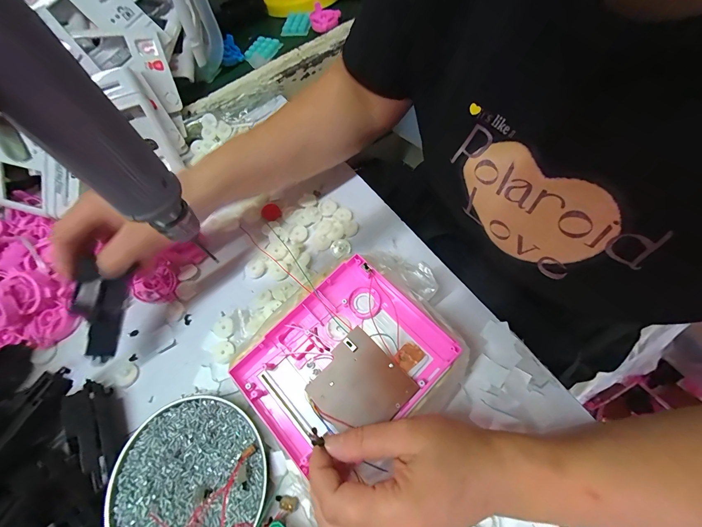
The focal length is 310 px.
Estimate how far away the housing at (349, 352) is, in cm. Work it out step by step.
Edge pixels: (275, 437), (428, 307)
Real span ≈ 18.2 cm
Span in pixels = √((428 - 275)² + (437 - 307)²) = 201 px
Depth = focal length · real span / span in pixels = 310 · 18.2 / 201 = 28.1 cm
